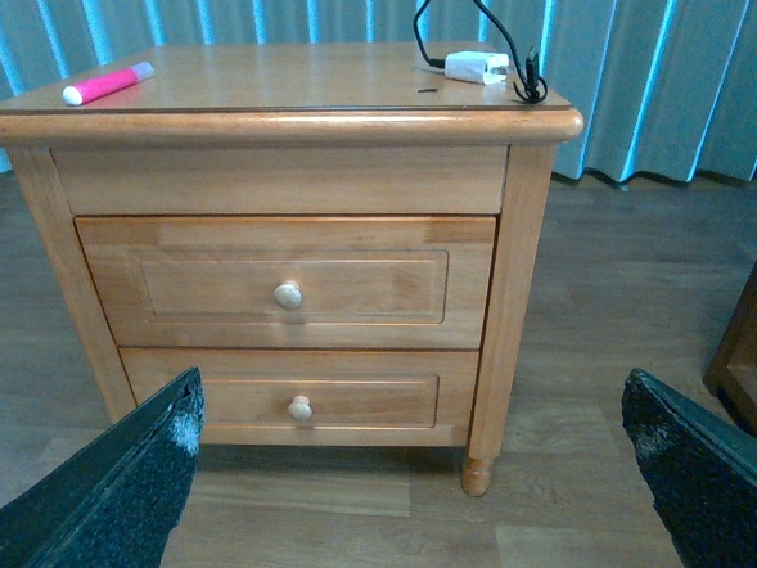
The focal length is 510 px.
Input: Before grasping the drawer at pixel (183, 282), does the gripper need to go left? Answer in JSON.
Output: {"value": true}
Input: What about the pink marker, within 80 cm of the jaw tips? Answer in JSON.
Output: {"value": true}
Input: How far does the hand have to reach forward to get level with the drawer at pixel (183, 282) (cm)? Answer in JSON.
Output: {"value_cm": 33.7}
